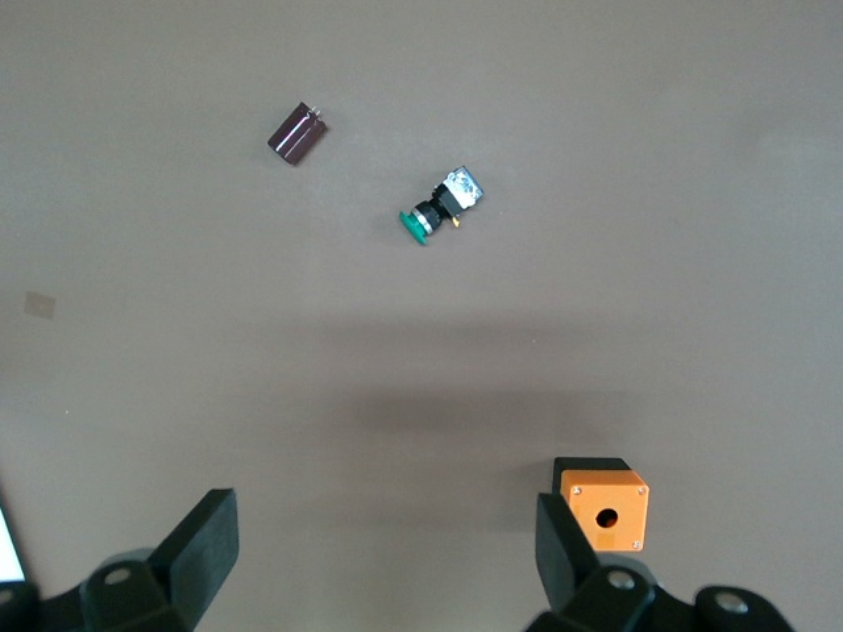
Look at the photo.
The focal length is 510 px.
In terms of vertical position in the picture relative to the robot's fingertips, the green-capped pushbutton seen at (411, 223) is further up.
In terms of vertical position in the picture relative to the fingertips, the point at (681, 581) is further down.
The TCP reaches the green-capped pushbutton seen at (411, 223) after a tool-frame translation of 1mm right, 112mm up and 334mm forward.
